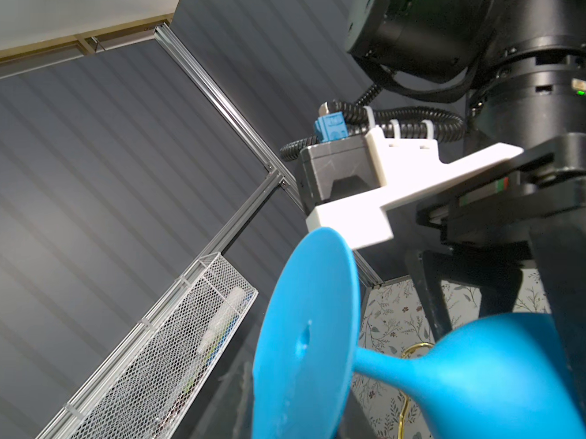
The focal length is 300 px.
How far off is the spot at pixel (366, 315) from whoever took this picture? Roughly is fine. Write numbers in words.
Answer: eight hundred seventy-one millimetres
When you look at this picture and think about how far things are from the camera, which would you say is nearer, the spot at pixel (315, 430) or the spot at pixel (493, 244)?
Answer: the spot at pixel (315, 430)
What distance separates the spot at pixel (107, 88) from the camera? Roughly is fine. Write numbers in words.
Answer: six hundred forty-three millimetres
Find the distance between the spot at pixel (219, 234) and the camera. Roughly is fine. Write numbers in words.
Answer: six hundred ninety-six millimetres
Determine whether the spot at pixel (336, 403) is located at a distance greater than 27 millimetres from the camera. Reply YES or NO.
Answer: YES
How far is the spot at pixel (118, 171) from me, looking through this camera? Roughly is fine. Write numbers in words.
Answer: six hundred millimetres
